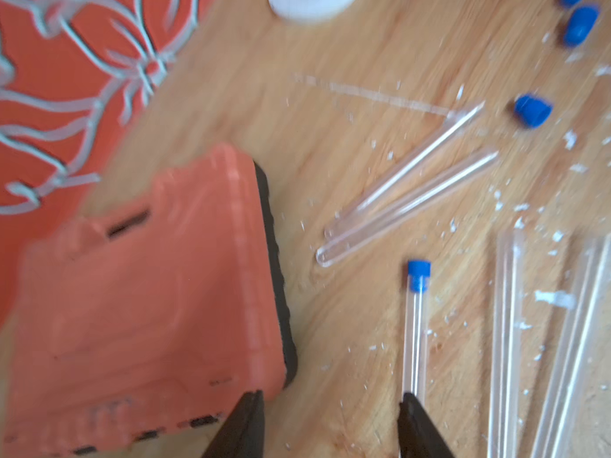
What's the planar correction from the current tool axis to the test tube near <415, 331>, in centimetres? right by 5.7 cm, then down by 6.0 cm
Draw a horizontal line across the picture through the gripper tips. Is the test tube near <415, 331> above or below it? above
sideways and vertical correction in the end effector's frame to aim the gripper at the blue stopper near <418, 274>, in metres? right by 0.058 m, then down by 0.026 m
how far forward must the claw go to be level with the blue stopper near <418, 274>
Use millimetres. 113 mm
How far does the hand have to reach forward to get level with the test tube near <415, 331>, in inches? 3.8 in
